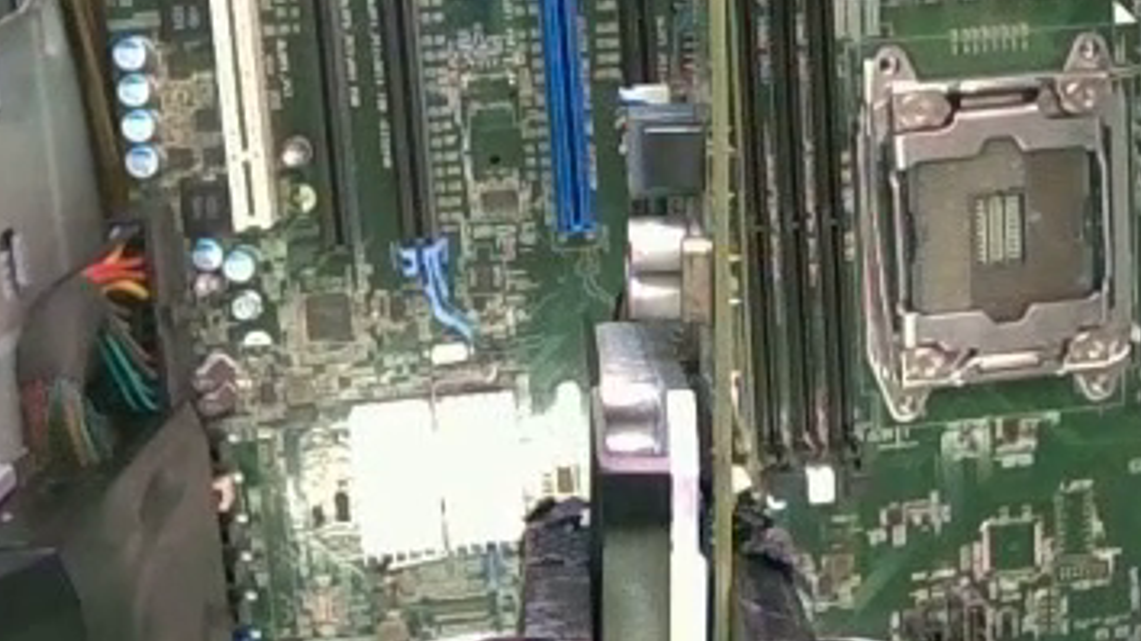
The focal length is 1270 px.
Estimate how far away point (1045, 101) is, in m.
0.344
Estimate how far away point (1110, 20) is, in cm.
34.4
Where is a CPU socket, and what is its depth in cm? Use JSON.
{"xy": [994, 178], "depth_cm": 34.4}
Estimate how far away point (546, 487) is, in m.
0.345
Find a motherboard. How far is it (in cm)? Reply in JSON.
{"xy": [1016, 243], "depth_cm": 34.8}
